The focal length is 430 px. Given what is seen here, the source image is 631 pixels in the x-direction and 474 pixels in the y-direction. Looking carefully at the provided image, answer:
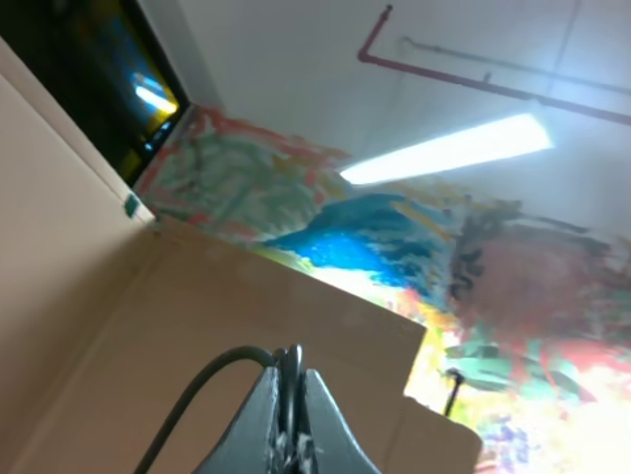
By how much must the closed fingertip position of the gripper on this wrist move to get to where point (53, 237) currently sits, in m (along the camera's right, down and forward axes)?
(-0.473, -0.033, 0.654)

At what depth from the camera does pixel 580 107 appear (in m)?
2.16

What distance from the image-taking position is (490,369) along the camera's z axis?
2.30m

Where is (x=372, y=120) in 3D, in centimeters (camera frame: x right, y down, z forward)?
(38.6, -79.5, 293.6)

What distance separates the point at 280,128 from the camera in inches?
135.29

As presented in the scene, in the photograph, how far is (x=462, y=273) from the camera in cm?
256.7

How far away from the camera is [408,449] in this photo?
0.79 metres

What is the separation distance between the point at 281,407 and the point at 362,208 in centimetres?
287.7

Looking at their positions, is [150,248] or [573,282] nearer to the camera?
[150,248]

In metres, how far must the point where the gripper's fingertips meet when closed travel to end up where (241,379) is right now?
0.83

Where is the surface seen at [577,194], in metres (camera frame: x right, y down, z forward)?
(1.508, -0.246, 2.517)

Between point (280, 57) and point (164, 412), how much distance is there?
2537 millimetres

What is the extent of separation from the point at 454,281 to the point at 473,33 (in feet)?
4.41

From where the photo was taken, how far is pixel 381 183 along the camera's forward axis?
299.3cm

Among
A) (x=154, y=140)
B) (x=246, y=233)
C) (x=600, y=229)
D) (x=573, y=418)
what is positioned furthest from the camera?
(x=154, y=140)

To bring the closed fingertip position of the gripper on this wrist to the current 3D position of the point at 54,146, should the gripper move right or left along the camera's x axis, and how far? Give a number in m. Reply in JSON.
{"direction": "left", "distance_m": 0.437}

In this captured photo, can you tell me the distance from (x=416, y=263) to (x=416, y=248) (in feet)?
0.36

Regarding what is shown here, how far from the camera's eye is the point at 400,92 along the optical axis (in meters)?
2.66

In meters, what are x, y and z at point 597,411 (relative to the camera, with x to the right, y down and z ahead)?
(1.383, 0.857, 2.144)

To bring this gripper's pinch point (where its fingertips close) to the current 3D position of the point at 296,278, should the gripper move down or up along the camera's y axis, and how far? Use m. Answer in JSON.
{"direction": "down", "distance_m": 0.059}

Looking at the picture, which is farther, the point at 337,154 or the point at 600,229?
the point at 337,154

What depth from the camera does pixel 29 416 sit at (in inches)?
32.40

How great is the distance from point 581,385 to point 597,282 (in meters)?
0.59

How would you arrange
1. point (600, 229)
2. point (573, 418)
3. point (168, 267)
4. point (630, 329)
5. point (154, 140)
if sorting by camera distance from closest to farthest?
1. point (168, 267)
2. point (573, 418)
3. point (630, 329)
4. point (600, 229)
5. point (154, 140)

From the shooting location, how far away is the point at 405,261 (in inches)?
104.60

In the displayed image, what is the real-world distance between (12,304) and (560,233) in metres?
2.74

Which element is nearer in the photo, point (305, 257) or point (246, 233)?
point (305, 257)
